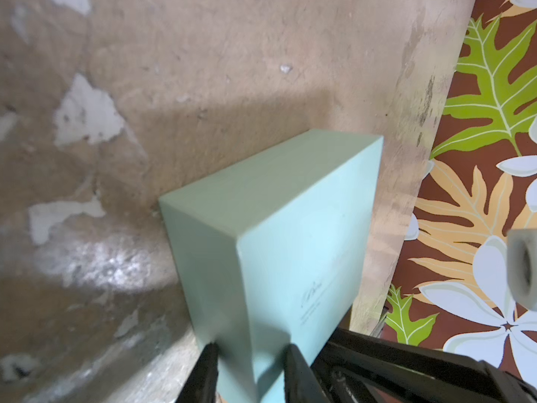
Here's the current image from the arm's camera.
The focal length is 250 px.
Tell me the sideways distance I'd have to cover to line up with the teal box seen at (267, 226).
Right 0.4 cm.
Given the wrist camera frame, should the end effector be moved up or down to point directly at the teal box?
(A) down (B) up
(B)
